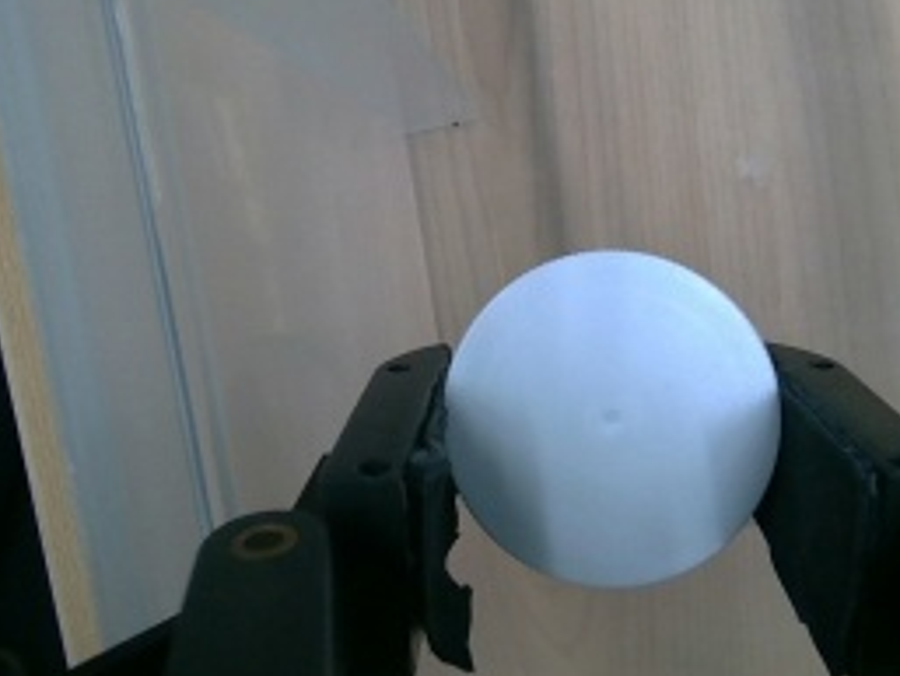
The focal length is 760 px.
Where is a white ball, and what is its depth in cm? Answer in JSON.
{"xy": [614, 411], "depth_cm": 8.7}
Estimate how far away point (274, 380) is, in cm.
16.6
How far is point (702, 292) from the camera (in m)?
0.090
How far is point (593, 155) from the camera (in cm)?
15.3
